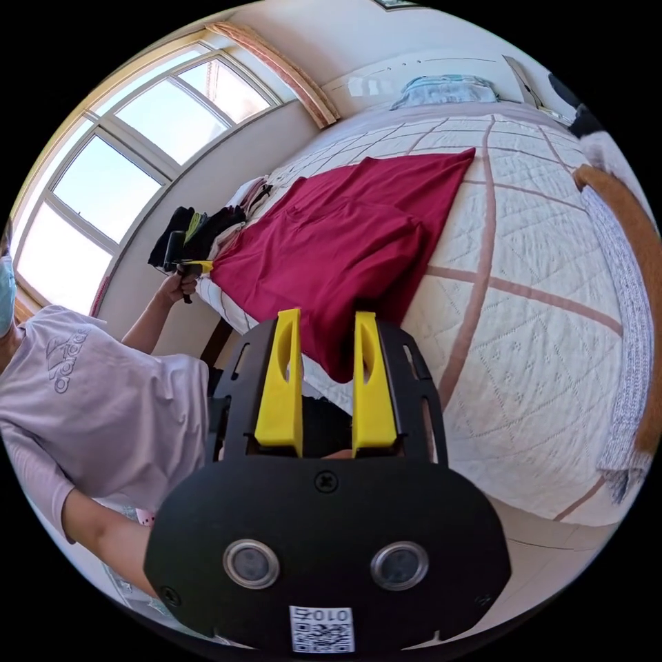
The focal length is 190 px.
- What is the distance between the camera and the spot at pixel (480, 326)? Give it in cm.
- 12.6 cm.
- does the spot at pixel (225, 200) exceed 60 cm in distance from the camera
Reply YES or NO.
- YES.
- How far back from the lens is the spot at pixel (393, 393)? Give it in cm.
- 7.4 cm.
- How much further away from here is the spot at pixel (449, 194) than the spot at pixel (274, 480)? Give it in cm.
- 14.3 cm.
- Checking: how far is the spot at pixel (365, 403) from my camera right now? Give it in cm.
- 7.1 cm.
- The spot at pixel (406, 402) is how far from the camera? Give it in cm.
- 7.0 cm.
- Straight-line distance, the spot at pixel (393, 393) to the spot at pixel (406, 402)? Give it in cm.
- 0.6 cm.
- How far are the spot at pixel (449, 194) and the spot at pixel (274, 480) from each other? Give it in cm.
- 32.1 cm.
